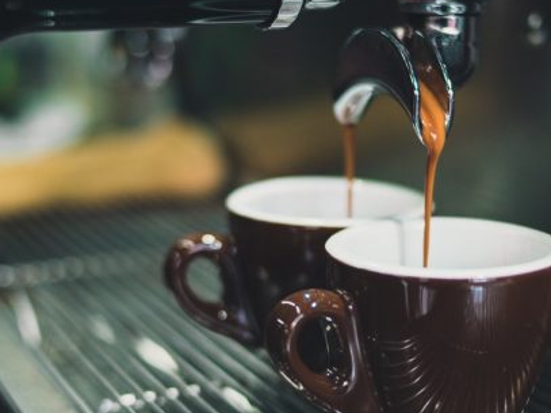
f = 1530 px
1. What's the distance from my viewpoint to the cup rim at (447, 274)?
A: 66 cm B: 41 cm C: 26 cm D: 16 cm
B
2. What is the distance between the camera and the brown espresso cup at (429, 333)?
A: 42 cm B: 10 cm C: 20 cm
A
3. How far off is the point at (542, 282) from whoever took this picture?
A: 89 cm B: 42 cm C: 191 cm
B
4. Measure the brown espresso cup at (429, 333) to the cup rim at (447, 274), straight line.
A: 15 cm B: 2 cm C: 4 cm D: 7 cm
B
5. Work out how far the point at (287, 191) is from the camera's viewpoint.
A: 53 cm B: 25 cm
A
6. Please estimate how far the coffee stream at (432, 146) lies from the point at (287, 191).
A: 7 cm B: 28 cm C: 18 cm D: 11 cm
D
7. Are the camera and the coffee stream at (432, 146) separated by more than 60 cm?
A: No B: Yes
A
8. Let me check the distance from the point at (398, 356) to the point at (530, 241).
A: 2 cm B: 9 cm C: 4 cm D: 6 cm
D
